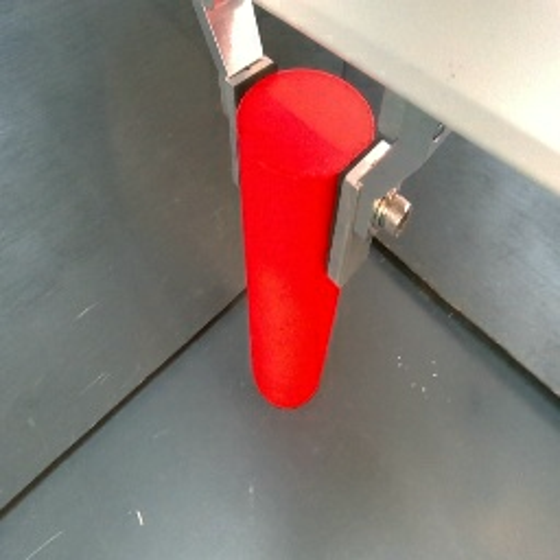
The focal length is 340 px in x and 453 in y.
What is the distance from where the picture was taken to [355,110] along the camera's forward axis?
0.412ft

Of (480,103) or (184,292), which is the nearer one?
(480,103)

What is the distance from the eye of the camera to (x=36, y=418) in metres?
0.20

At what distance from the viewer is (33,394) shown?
20.3 cm

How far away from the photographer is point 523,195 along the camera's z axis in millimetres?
234

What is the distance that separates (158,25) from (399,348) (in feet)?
0.79

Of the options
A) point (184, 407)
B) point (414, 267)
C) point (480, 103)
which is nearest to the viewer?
point (480, 103)

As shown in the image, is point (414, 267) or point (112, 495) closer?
point (112, 495)

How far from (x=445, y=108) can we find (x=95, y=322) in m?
0.22

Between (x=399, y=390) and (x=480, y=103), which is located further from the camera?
(x=399, y=390)

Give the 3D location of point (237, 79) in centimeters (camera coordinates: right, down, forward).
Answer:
(-1.4, -5.8, 13.1)

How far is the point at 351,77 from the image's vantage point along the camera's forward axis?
305 millimetres

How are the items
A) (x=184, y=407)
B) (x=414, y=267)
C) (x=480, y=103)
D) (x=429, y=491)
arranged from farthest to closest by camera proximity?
(x=414, y=267) > (x=184, y=407) > (x=429, y=491) > (x=480, y=103)

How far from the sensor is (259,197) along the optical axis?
122 millimetres

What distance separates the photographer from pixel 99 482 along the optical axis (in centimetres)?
21.1

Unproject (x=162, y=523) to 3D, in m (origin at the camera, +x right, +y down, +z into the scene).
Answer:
(-0.065, 0.106, 0.200)

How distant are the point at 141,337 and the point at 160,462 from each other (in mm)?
62

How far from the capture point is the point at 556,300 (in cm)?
22.2

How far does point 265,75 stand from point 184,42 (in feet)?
0.45

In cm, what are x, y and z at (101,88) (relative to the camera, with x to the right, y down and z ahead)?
(-10.9, -9.2, 21.5)

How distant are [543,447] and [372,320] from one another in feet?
0.40

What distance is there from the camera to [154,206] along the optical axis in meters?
0.23

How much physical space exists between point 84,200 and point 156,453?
0.13m
